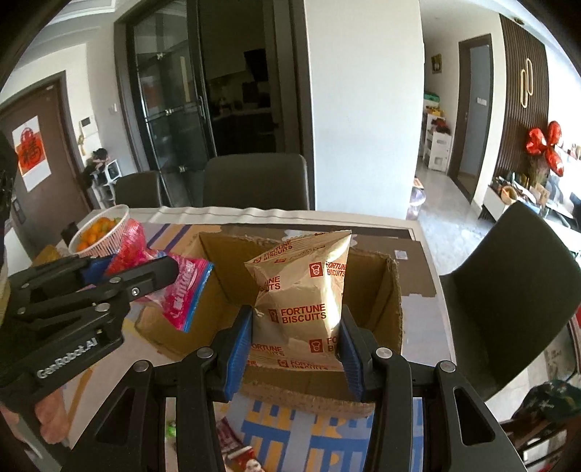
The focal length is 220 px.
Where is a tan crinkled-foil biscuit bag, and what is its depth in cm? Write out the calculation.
Position in the image: (299, 276)
Opposite edges: (256, 299), (341, 300)
Span in the image = √((341 - 256)² + (300 - 299)²) = 85 px
Actual span ≈ 4.0 cm
Distance from the camera = focal length · actual span / span in the image = 220 · 4.0 / 85 = 10.4 cm
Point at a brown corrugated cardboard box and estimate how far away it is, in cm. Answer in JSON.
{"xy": [372, 295], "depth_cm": 25.2}
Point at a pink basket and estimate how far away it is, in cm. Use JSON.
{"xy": [109, 244], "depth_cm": 47.2}
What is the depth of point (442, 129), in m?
2.395
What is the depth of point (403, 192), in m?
1.210
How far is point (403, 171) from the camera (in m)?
1.126
